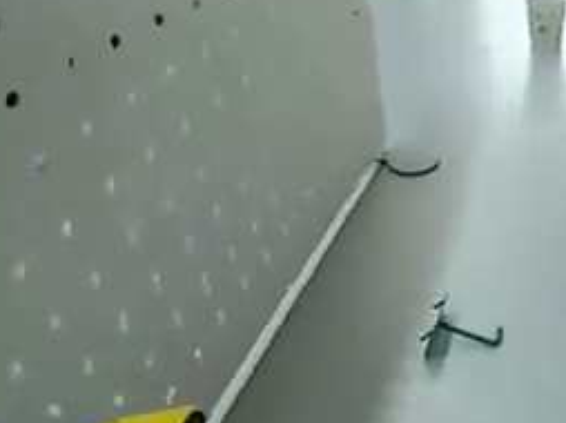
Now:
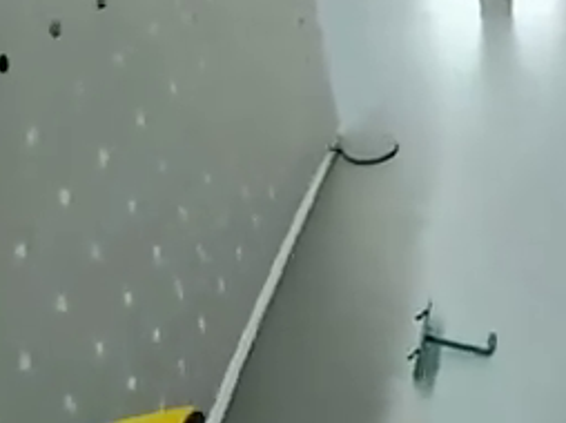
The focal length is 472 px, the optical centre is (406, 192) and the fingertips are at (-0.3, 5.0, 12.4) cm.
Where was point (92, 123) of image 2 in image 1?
[138, 127]
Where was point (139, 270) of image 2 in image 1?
[169, 260]
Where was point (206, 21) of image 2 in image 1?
[264, 38]
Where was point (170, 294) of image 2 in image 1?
[196, 288]
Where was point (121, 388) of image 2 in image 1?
[140, 364]
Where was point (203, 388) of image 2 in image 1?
[216, 378]
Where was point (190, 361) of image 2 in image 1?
[207, 351]
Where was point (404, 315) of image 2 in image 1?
[424, 306]
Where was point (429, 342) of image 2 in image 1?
[442, 327]
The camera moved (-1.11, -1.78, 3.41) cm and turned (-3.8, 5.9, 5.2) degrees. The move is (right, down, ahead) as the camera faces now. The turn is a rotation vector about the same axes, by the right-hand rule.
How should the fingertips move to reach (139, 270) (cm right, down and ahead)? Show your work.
Match in image 1: (169, 260)
Lens distortion: too large to triangulate
Depth by eye ≈ 17.0 cm
Right of the camera ≈ -11.0 cm
Down from the camera ≈ 3.2 cm
From the fingertips = (right, down, depth) - fingertips = (-11.0, 3.2, 17.0) - (-0.3, 5.0, 12.4) = (-10.7, -1.8, 4.6) cm
Between the fingers? no
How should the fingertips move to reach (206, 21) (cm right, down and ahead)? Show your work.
Match in image 1: (264, 38)
Lens distortion: too large to triangulate
Depth by eye ≈ 20.8 cm
Right of the camera ≈ -9.9 cm
Down from the camera ≈ -8.5 cm
From the fingertips = (right, down, depth) - fingertips = (-9.9, -8.5, 20.8) - (-0.3, 5.0, 12.4) = (-9.6, -13.5, 8.4) cm
Between the fingers? no
